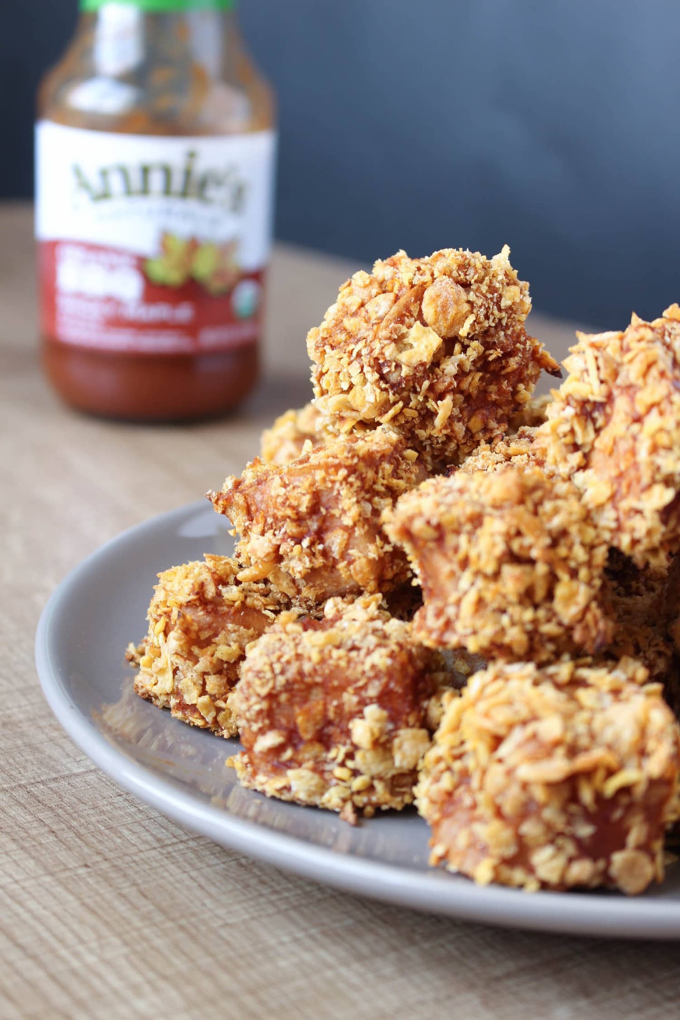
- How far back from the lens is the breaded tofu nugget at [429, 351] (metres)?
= 0.365
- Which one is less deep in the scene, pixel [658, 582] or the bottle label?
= pixel [658, 582]
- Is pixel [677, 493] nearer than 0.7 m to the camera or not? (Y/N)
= Y
